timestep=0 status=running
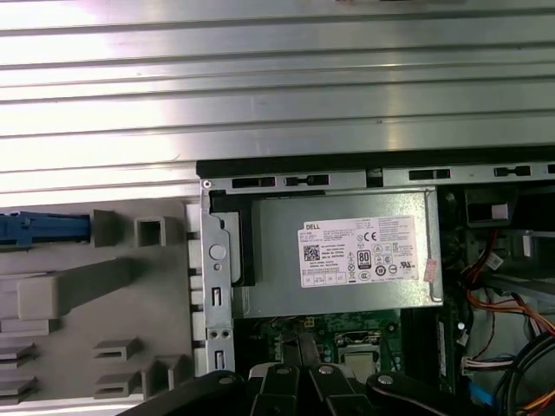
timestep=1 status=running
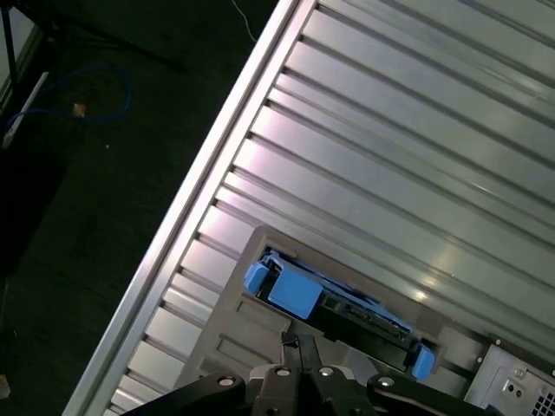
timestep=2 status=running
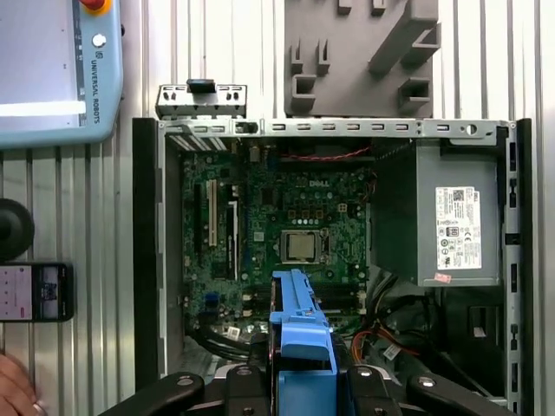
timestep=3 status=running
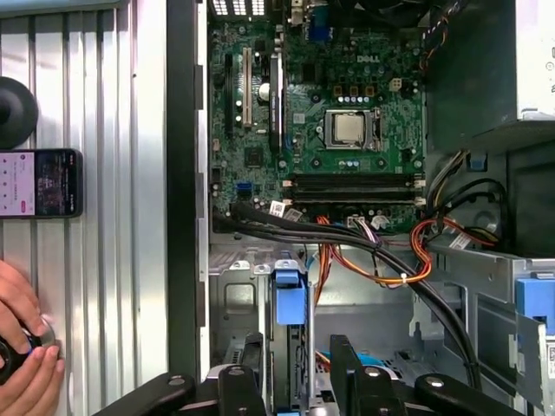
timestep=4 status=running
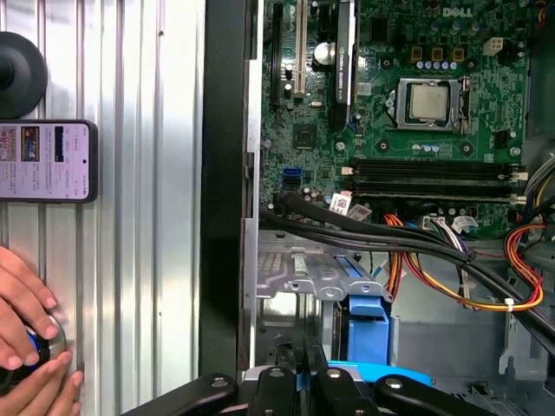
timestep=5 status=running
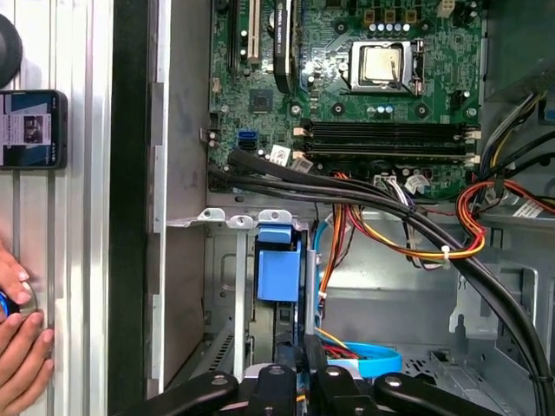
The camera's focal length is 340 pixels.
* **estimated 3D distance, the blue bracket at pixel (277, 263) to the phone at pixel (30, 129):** 31.9cm.
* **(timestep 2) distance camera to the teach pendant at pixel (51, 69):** 43.1cm.
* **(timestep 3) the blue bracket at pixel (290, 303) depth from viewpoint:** 25.1cm.
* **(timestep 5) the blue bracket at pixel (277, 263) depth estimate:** 18.1cm.
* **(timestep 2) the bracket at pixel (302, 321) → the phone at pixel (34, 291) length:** 45.8cm.
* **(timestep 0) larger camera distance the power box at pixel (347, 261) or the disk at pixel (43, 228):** The disk.
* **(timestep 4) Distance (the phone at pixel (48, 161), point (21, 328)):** 15.7cm.
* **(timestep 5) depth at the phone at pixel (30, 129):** 34.4cm.
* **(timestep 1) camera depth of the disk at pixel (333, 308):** 20.3cm.
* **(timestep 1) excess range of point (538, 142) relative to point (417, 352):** 16.1cm.
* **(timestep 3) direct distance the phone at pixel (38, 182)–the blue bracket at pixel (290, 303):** 32.8cm.
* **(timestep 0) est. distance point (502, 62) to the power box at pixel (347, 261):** 34.3cm.
